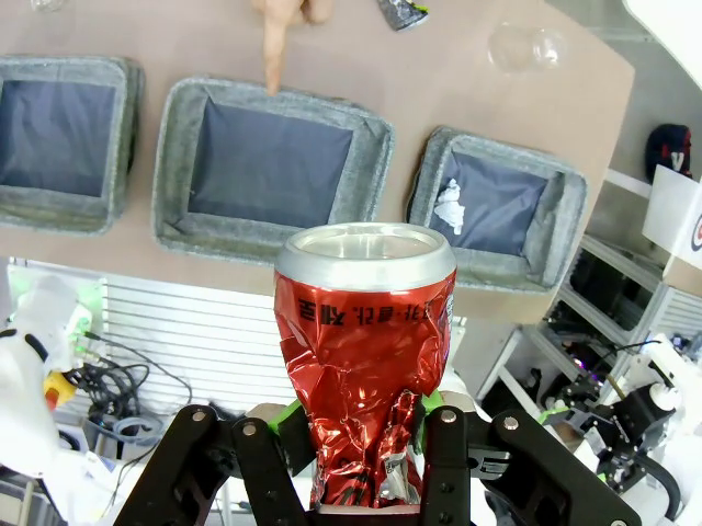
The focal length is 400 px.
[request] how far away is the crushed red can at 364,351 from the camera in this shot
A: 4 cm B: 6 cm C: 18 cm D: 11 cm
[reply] D
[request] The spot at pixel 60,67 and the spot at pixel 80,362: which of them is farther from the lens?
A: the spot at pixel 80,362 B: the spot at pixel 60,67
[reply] A
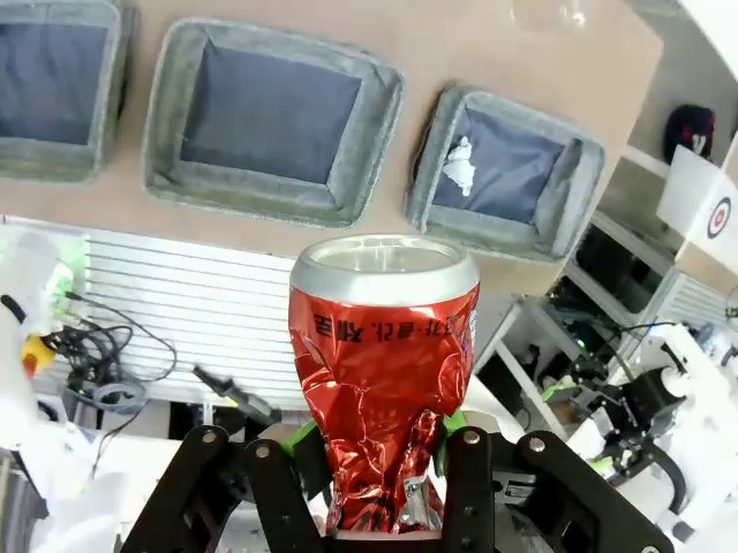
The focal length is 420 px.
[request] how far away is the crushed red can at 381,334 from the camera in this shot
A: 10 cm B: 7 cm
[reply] A
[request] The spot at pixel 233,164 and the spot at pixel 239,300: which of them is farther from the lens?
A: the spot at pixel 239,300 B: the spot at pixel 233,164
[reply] A
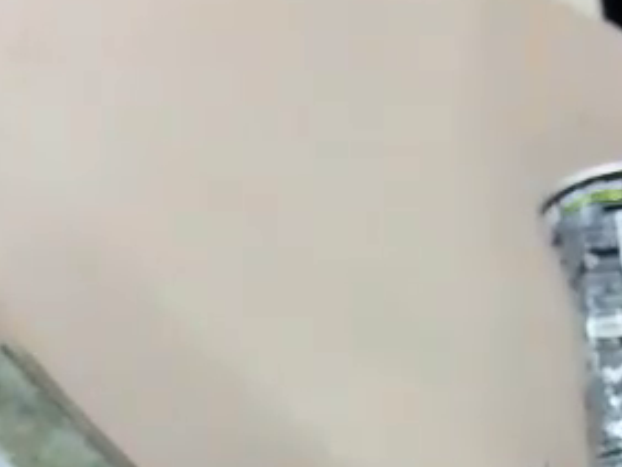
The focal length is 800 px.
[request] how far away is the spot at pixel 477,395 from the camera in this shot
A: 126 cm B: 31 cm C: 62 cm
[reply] B
